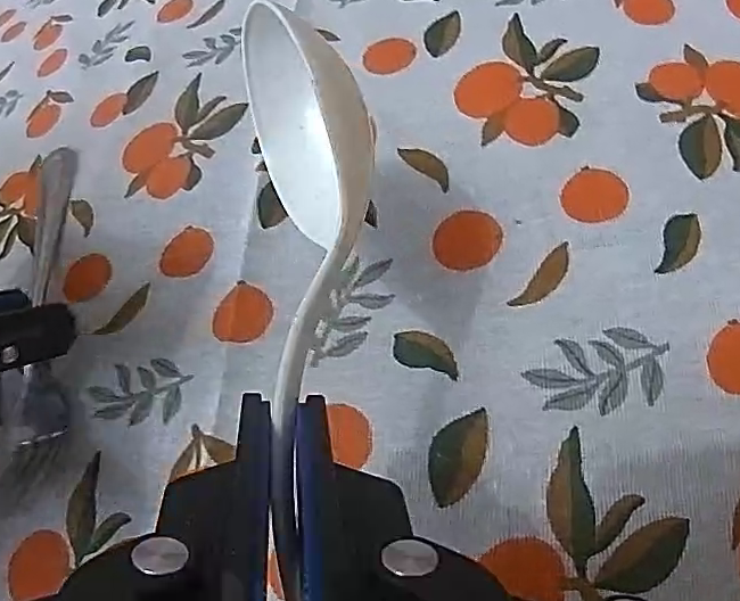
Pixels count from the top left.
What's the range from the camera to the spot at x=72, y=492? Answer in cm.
around 19.9 cm
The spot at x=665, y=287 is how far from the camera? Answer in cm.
around 18.2 cm
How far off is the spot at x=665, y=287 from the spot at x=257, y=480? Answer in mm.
around 132 mm
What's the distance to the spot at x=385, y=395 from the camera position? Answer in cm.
around 19.0 cm
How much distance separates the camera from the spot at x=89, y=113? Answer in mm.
around 299 mm
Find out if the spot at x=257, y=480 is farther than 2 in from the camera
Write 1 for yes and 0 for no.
1
